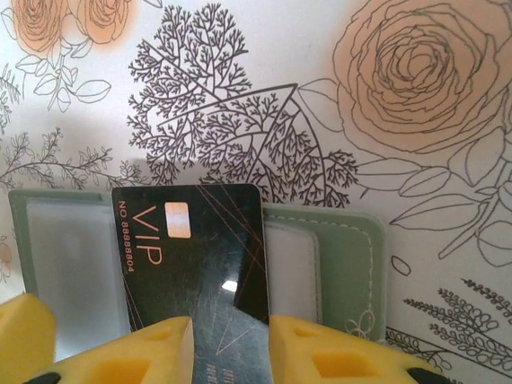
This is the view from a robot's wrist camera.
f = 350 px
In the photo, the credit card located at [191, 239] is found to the left of the gripper.
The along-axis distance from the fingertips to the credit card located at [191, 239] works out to 0.8 inches.
